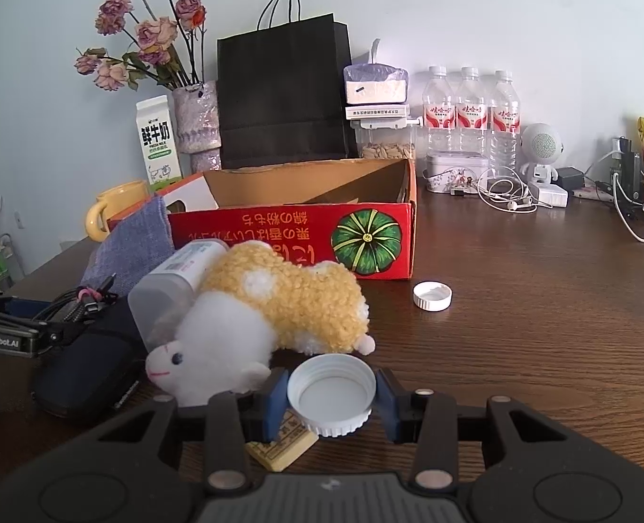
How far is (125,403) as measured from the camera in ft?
0.631

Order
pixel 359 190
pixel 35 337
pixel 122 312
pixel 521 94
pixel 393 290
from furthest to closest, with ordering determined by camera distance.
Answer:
pixel 521 94
pixel 359 190
pixel 393 290
pixel 122 312
pixel 35 337

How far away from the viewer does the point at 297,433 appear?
157 millimetres

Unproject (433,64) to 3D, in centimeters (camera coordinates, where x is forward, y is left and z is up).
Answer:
(58.4, -21.1, 38.8)

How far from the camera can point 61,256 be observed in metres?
0.500

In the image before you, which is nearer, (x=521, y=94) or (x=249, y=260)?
(x=249, y=260)

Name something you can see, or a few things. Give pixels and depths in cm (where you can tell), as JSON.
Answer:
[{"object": "smaller white cap", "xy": [432, 295], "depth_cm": 27.0}, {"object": "open red cardboard box", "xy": [294, 235], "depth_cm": 30.4}, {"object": "clear plastic jar", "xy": [174, 277]}, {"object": "large white cap", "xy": [331, 394], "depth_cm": 13.5}]

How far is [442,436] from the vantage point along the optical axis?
0.222 feet

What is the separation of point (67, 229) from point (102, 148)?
436 mm

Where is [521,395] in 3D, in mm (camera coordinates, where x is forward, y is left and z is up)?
(171, -117, -76)

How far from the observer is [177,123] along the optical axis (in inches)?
26.28

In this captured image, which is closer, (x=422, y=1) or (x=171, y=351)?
(x=171, y=351)

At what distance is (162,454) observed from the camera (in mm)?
63

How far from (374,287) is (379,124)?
35.9cm

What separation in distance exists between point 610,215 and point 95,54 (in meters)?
1.086

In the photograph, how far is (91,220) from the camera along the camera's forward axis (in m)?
0.462

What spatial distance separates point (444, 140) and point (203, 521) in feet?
2.201

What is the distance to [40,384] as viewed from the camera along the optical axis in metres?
0.176
